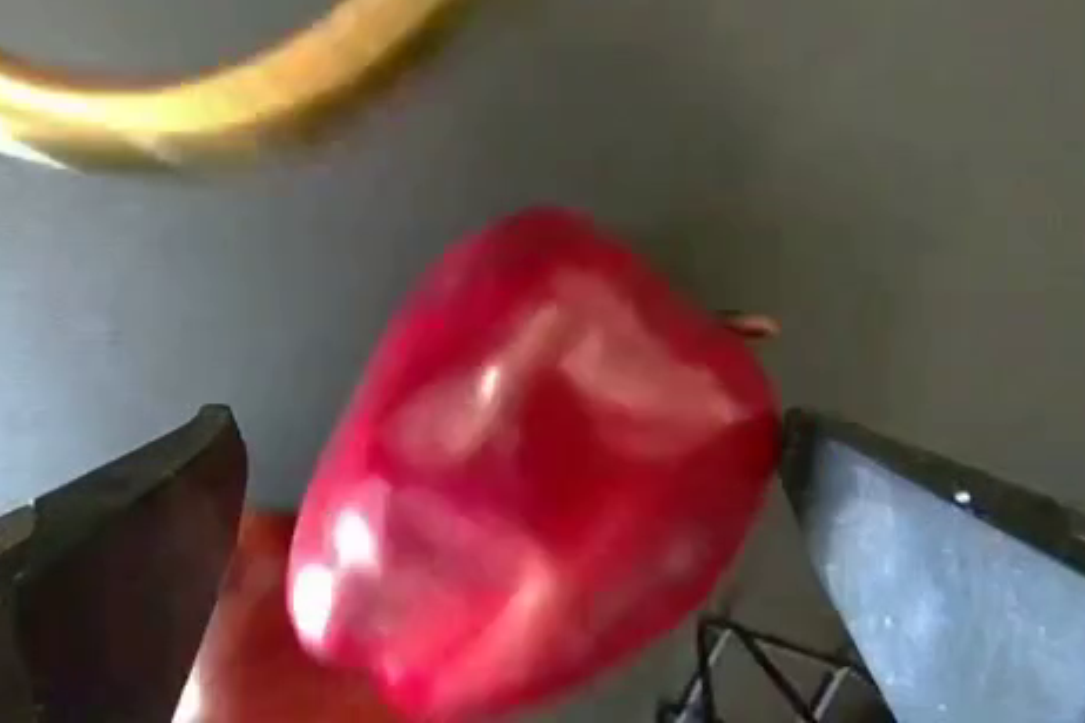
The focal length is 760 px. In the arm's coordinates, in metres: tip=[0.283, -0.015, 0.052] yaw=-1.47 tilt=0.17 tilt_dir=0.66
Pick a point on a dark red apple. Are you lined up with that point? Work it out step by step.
Dark red apple: at (538, 468)
Spot straight below the gripper: (520, 440)
Gap right in the picture ≈ 0.002 m
Gap up in the picture ≈ -0.002 m
Picture right, in the arm's axes = (cos(yaw), sin(yaw)) = (cos(-1.47), sin(-1.47)) = (0.101, -0.995)
Picture up, in the arm's axes = (-sin(yaw), cos(yaw)) = (0.995, 0.101)
Move = gap right * picture right + gap up * picture up = 0.002 * (0.101, -0.995) + (-0.002) * (0.995, 0.101) = (-0.002, -0.002) m
Target = tip + move = (0.283, -0.015) + (-0.002, -0.002) = (0.281, -0.017) m
Length of the move = sqrt((-0.002)^2 + (-0.002)^2) = 0.003 m
Lined up (within 0.02 m)? 0.003 < 0.02, so yes
